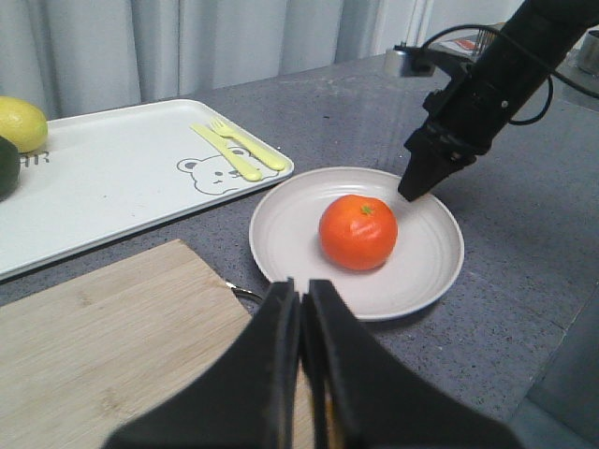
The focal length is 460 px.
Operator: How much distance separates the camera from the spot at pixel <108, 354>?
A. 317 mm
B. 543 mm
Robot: A
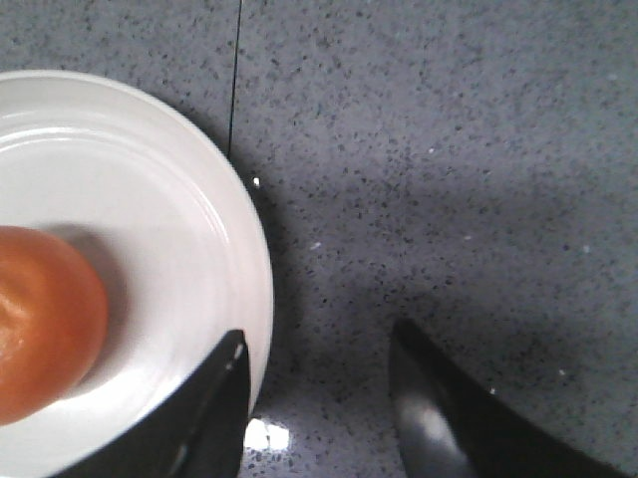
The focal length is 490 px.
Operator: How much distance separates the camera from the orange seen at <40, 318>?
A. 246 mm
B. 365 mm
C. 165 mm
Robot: C
